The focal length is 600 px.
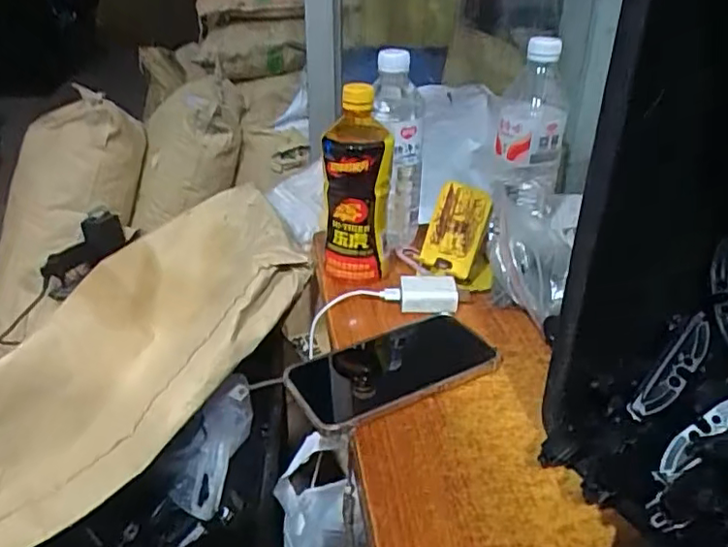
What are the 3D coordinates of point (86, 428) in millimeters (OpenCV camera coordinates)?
(-346, 193, 748)

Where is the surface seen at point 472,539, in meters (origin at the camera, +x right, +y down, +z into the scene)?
(0.066, 0.162, 0.366)

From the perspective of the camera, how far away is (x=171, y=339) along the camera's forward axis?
0.888 m

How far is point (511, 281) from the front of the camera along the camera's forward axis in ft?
1.878

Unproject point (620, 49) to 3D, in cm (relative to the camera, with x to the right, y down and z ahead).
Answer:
(13.1, -11.4, 30.6)

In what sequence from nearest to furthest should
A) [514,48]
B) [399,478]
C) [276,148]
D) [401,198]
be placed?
1. [399,478]
2. [401,198]
3. [276,148]
4. [514,48]

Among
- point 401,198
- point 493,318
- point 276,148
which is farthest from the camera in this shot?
point 276,148

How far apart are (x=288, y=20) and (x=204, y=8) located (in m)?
0.301

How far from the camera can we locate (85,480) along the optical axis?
698mm

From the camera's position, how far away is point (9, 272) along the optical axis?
1.388 metres

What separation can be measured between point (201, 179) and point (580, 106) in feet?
3.291

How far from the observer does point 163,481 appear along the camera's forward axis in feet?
2.630

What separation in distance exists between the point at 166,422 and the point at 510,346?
0.420 meters

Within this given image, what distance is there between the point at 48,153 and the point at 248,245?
85.1 centimetres

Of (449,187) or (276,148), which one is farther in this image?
(276,148)

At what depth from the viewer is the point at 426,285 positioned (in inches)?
23.12

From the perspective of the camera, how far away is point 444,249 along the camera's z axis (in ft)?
2.016

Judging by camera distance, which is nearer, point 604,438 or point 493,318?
point 604,438

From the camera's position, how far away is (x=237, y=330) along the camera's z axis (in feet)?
2.365

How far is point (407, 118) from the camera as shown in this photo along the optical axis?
62.7 centimetres

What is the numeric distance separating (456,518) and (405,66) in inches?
16.95

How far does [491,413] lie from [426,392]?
0.052 meters

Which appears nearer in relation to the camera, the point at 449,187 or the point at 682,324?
the point at 682,324
